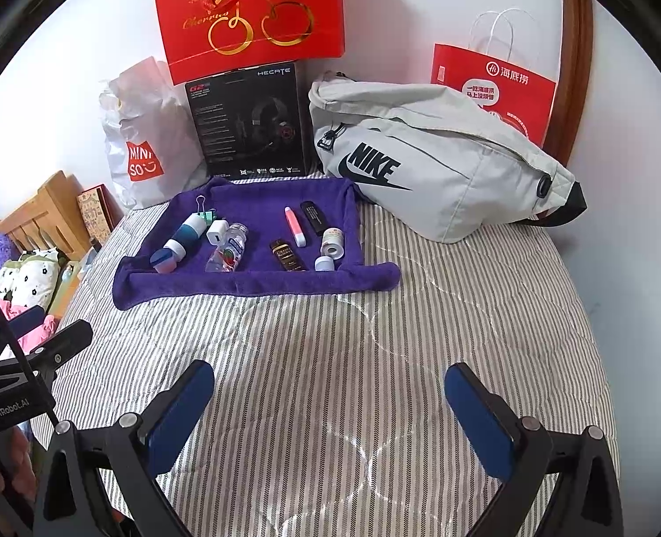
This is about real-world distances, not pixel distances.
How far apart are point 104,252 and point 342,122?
53.3 cm

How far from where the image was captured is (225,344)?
0.934 ft

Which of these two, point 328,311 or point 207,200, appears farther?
point 207,200

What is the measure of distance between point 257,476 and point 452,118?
0.462 m

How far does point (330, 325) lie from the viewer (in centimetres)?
29.7

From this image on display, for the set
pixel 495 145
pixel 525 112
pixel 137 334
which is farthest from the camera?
pixel 525 112

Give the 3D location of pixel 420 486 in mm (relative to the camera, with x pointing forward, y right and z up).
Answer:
(174, 81, -193)

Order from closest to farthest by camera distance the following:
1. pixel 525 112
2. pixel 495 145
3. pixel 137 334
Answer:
pixel 495 145 < pixel 137 334 < pixel 525 112

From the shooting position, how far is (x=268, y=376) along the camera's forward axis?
258mm

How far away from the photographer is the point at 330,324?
29.8 centimetres

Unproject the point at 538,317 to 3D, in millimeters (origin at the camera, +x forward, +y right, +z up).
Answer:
(280, 278, -61)

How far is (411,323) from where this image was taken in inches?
11.51

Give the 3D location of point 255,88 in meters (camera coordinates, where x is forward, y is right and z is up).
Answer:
(0.381, -0.128, 0.312)

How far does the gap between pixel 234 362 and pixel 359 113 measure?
0.397 m

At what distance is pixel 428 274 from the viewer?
340 millimetres

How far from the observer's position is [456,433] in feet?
0.672

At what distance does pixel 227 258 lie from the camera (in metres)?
0.335

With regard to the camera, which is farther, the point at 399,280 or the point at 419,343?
the point at 399,280

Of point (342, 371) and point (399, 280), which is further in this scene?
point (399, 280)

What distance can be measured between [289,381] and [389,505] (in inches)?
6.24

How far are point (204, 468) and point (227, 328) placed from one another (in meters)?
0.165

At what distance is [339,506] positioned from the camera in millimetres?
168

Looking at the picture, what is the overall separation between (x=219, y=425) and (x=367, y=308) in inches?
8.21
